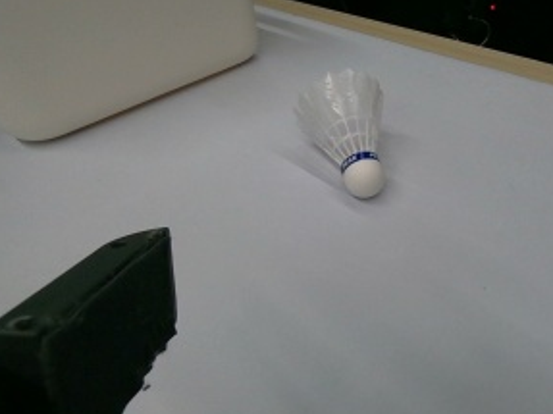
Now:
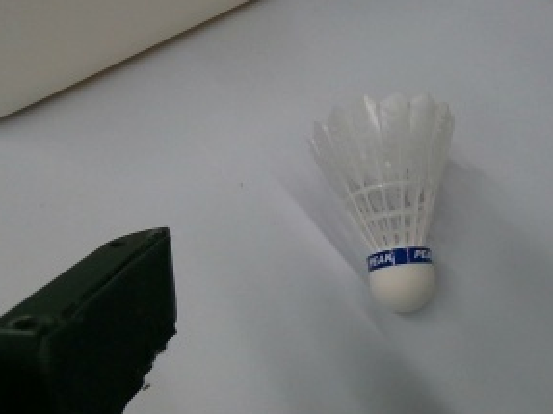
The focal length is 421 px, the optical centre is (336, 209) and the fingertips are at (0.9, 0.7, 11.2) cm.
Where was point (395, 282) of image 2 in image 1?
[357, 173]
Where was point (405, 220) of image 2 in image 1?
[361, 137]
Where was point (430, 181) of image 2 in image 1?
[372, 121]
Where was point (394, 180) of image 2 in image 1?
[351, 115]
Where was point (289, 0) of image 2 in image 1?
[262, 66]
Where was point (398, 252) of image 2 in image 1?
[358, 154]
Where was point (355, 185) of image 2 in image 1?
[328, 123]
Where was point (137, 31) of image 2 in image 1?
[160, 78]
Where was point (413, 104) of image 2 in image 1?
[357, 76]
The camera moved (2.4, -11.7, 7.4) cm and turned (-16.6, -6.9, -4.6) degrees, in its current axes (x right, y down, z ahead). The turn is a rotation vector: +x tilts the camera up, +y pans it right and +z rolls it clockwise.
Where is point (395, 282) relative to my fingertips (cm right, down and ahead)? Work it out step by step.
Match in image 1: (357, 173)
Lens distortion: small
Without the rotation = (357, 173) rotated by (16.6, 6.9, 4.6) degrees = (420, 46)
Shift in y = 46 - 282 = -236 px
Pixels from centre = 46 - 209 = -163 px
Depth = (focal length × move down - pixels from centre × move ahead) / shift = (421 × (-11.7) - (-163) × 7.4) / (-236) = (-4925.7 - (-1206.2)) / (-236) = -3719.5 / (-236) = 15.8 cm
Right of the camera = (x - centre x) × depth / focal length = (395 - 336) × 15.8 / 421 = 2.2 cm
Down from the camera = (y - centre y) × depth / focal length = (282 - 209) × 15.8 / 421 = 2.7 cm
Offset = (right, down, depth) - fingertips = (2.2, 2.7, 15.8) - (0.9, 0.7, 11.2) = (1.3, 2.0, 4.6) cm
Would the fingertips close on that exact spot? no
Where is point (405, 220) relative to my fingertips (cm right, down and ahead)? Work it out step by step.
Match in image 1: (361, 137)
Lens distortion: small
Without the rotation = (361, 137) rotated by (16.6, 6.9, 4.6) degrees = (430, 3)
Shift in y = 3 - 220 = -217 px
Pixels from centre = 3 - 209 = -206 px
Depth = (focal length × move down - pixels from centre × move ahead) / shift = (421 × (-11.7) - (-206) × 7.4) / (-217) = (-4925.7 - (-1524.4)) / (-217) = -3401.3 / (-217) = 15.7 cm
Right of the camera = (x - centre x) × depth / focal length = (405 - 336) × 15.7 / 421 = 2.6 cm
Down from the camera = (y - centre y) × depth / focal length = (220 - 209) × 15.7 / 421 = 0.4 cm
Offset = (right, down, depth) - fingertips = (2.6, 0.4, 15.7) - (0.9, 0.7, 11.2) = (1.7, -0.3, 4.5) cm
Would the fingertips close on that exact spot? no
